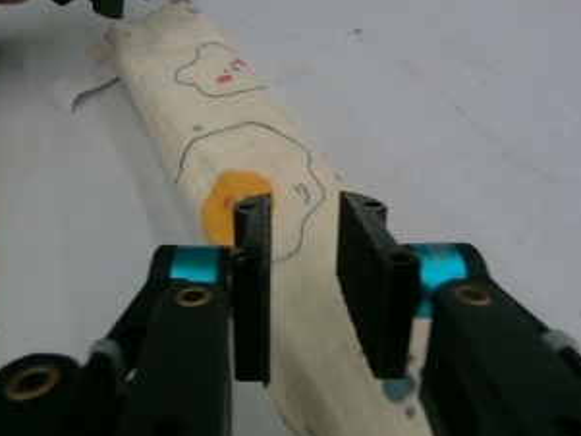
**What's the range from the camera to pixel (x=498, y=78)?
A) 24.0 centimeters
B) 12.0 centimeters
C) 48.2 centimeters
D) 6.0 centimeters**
A)

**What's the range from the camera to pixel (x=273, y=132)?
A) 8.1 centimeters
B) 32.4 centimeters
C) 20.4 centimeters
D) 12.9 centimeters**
C)

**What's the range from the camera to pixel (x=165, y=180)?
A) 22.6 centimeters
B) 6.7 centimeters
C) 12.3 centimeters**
A)

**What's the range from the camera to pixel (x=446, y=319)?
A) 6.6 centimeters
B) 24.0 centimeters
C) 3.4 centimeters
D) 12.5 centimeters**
A)

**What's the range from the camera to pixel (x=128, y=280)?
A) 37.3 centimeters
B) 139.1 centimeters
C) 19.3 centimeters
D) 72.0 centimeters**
C)

